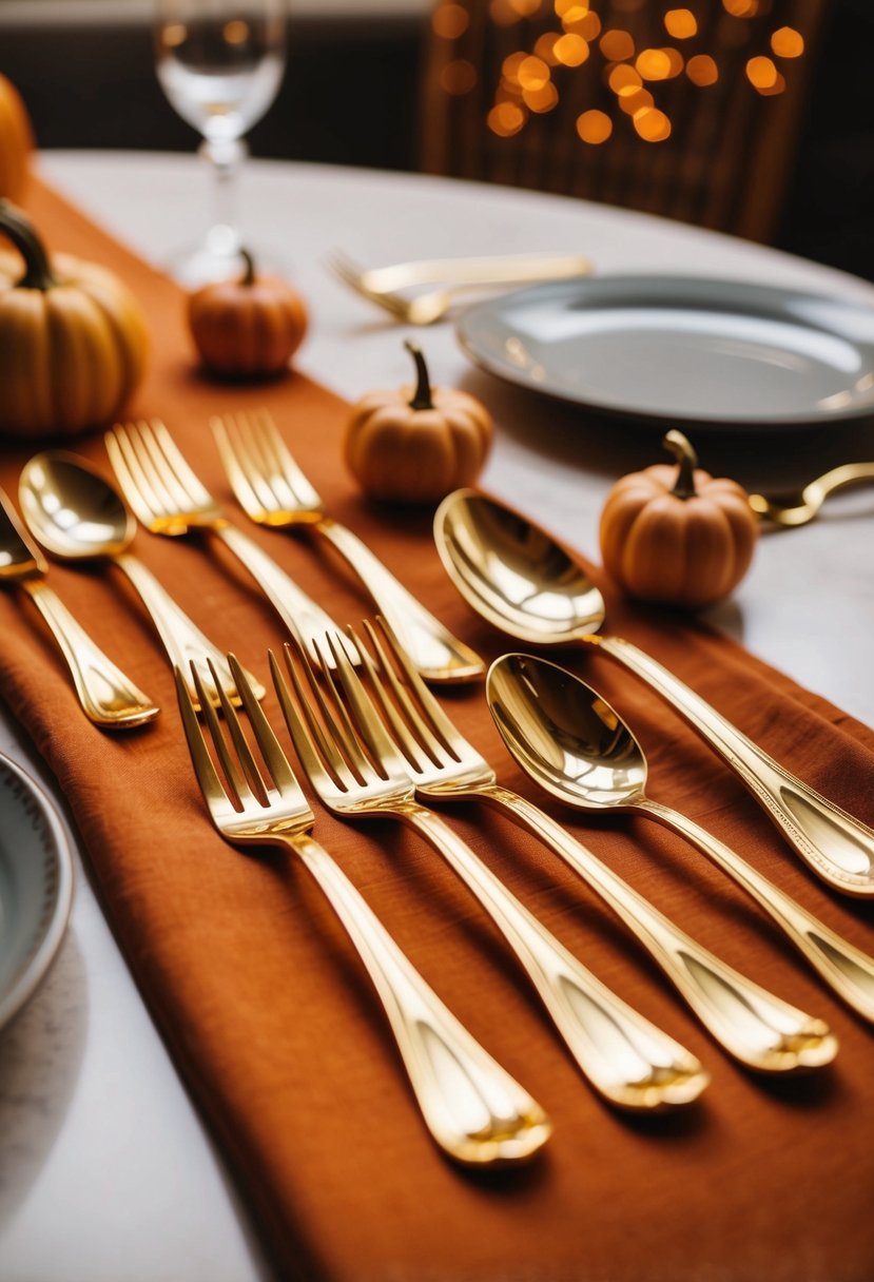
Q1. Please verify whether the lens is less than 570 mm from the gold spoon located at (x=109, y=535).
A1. nope

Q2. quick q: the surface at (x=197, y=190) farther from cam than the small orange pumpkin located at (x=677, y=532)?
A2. yep

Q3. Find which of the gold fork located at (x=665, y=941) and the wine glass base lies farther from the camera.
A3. the wine glass base

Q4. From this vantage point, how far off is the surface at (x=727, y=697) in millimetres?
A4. 637 mm

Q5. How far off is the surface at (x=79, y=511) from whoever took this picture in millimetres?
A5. 729 mm

